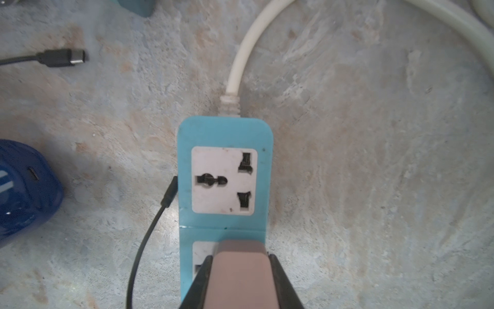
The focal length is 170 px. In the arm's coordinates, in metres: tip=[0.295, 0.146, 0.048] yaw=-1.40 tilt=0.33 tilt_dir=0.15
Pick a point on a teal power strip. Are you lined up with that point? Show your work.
Teal power strip: at (227, 133)
Where the gripper would land: (240, 229)
Error right in the image ≈ -0.007 m
Error up in the image ≈ 0.065 m
Image right, in the arm's axes = (cos(yaw), sin(yaw)) = (cos(-1.40), sin(-1.40)) = (0.170, -0.985)
Image up, in the arm's axes = (-sin(yaw), cos(yaw)) = (0.985, 0.170)
Move = error right · image right + error up · image up = -0.007 · (0.170, -0.985) + 0.065 · (0.985, 0.170) = (0.063, 0.018) m
Target = tip + move = (0.295, 0.146) + (0.063, 0.018) = (0.358, 0.164) m
Length of the move = √(0.063² + 0.018²) = 0.066 m
Lined up (within 0.02 m)? 0.066 ≥ 0.02, so no
